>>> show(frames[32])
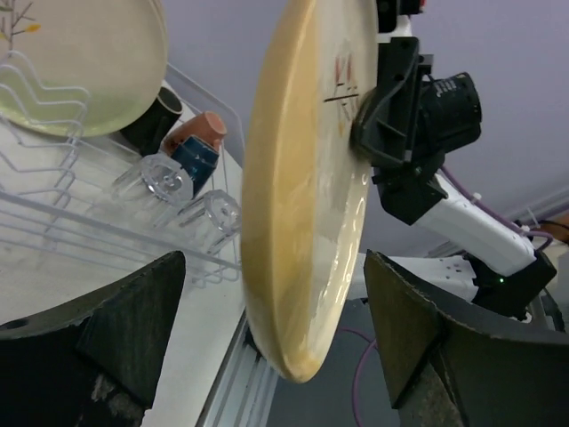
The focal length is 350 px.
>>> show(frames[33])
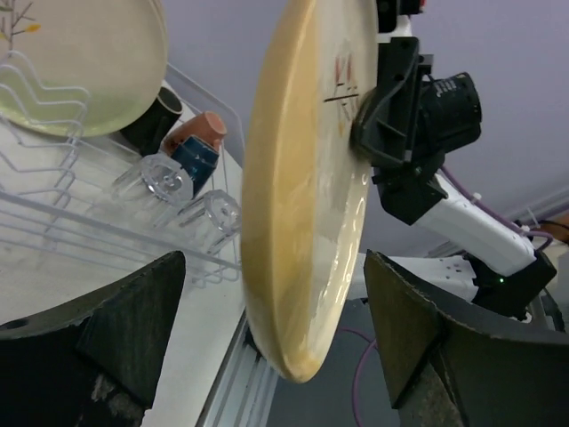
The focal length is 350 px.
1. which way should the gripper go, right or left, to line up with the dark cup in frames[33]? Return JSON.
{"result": "left"}
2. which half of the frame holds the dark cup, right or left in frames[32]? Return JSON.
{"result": "left"}
